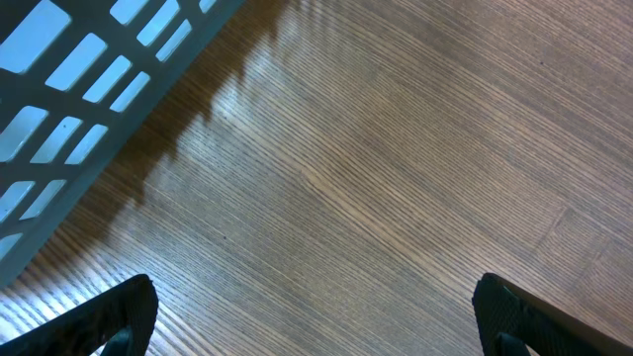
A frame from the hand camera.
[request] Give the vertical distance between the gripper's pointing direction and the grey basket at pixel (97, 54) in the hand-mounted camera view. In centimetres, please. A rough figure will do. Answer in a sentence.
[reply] It's 6 cm up.
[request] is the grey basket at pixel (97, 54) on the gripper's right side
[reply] Nope.
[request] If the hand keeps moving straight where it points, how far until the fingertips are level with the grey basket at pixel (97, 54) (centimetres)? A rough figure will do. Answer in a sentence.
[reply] The grey basket at pixel (97, 54) is 8 cm ahead.
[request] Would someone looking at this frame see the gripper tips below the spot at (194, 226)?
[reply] Yep.
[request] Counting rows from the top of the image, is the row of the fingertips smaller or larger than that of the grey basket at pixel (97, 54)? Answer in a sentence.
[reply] The row number is larger for the fingertips.
